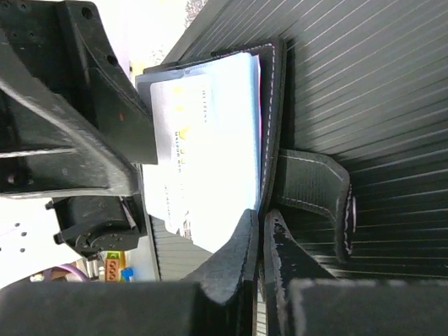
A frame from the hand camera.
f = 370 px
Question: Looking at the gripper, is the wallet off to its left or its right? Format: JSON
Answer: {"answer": "right"}

